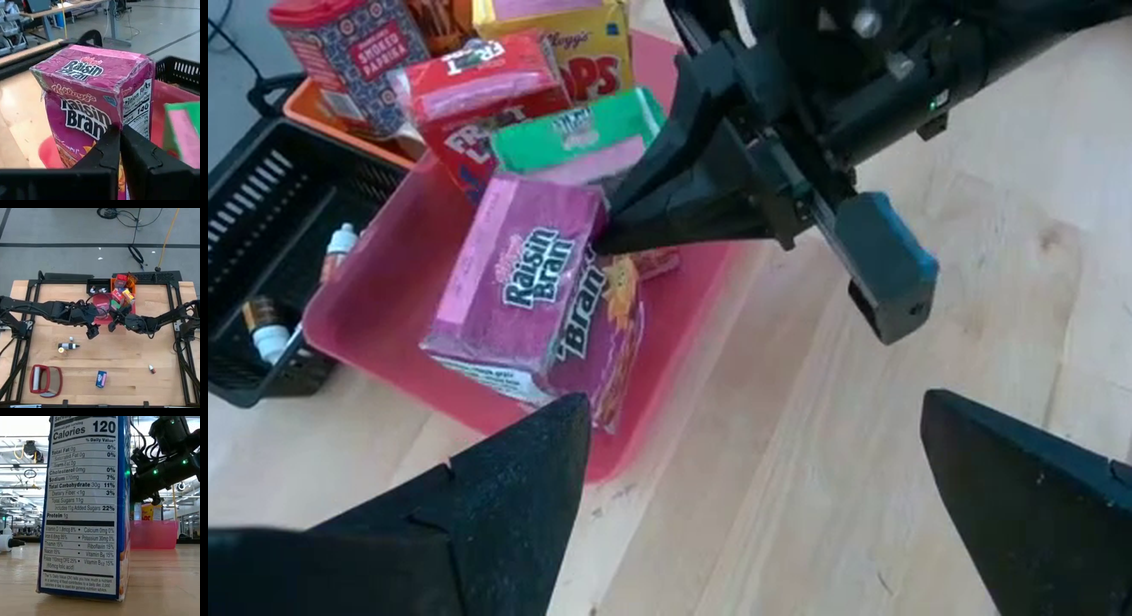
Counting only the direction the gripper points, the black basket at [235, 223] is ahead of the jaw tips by 23.8 cm.
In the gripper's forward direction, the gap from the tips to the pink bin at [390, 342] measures 21.4 cm.
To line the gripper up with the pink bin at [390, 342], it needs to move 20.2 cm to the left.
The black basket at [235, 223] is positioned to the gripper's left.
